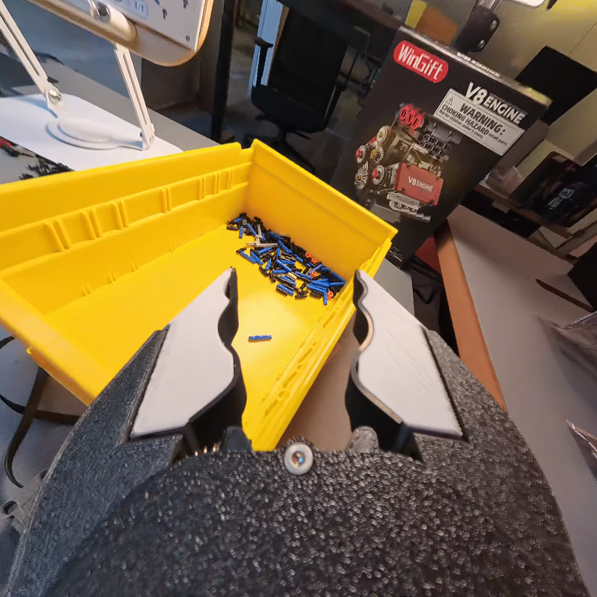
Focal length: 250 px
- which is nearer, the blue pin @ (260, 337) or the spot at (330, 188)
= blue pin @ (260, 337)
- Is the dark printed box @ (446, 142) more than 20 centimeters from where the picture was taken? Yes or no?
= Yes.
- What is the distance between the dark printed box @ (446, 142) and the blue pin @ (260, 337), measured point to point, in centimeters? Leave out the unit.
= 33.6
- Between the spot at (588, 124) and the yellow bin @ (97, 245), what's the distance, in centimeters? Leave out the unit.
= 447.8
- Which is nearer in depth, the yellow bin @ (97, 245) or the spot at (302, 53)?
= yellow bin @ (97, 245)
